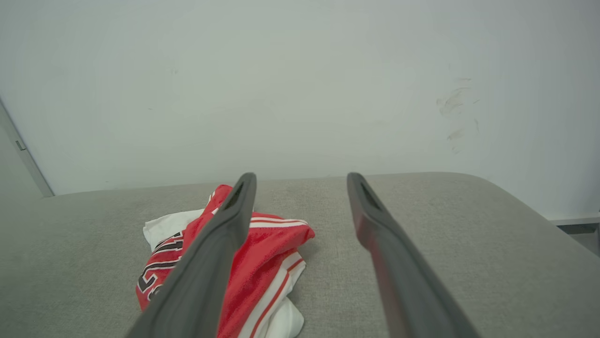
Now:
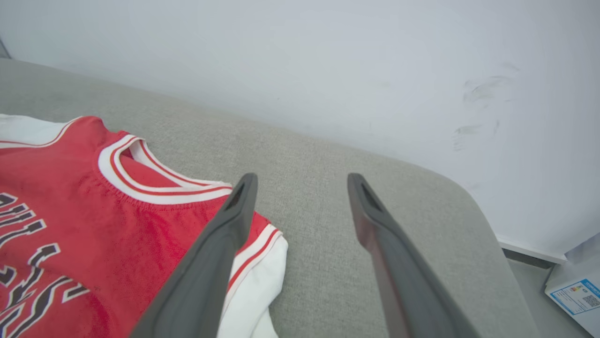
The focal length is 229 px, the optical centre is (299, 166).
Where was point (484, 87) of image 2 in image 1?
[452, 100]
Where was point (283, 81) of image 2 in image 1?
[299, 146]
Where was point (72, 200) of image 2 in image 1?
hidden
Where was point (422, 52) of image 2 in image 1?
[395, 92]
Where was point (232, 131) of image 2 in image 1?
[281, 188]
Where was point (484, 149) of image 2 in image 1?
[477, 144]
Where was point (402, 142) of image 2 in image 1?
[409, 161]
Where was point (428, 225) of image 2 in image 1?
[462, 204]
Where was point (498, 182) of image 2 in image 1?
[503, 168]
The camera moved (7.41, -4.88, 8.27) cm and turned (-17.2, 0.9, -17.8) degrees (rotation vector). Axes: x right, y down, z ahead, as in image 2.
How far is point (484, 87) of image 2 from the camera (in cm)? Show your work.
In image 1: (452, 100)
Lens distortion: too large to triangulate
Depth by eye ≈ 45.3 cm
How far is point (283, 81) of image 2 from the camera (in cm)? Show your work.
In image 1: (299, 146)
Lens distortion: small
Without the rotation = (299, 146) rotated by (17.2, -0.9, 17.8) degrees = (313, 74)
Shift in x = 313 - 283 = 30 px
Pixels from centre = 313 - 299 = 14 px
Depth = (focal length * move right - pixels from centre * move ahead) / shift = (229 * 7.41 - 14 * 8.27) / 30 = (1696.89 - 115.78) / 30 = 1581.11 / 30 = 52.7 cm
